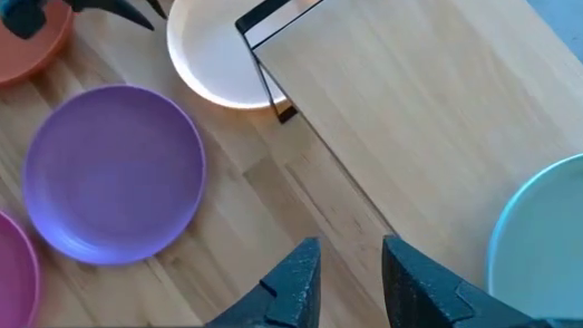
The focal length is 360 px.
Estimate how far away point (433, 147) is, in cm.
26.9
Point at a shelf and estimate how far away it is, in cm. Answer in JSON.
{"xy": [435, 112], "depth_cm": 27.3}
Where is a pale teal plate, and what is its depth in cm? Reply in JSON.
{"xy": [580, 234], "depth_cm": 26.2}
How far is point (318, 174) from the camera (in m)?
0.417
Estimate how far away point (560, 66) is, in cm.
27.8
